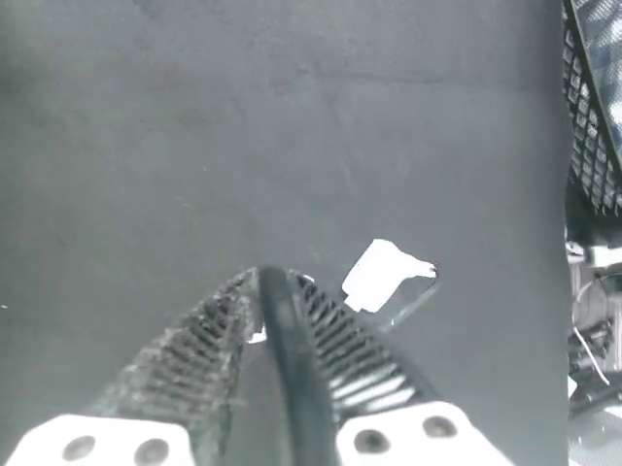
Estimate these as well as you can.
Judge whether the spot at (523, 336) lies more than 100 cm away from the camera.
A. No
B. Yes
A

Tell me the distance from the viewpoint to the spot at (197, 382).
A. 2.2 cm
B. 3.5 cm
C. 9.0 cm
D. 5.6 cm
C

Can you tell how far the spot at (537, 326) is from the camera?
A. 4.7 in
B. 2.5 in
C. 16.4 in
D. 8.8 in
C

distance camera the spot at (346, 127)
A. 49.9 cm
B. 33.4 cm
B

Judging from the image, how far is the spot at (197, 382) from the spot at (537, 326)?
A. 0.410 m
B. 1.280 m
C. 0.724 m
A

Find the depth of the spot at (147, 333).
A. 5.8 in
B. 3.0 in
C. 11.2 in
C

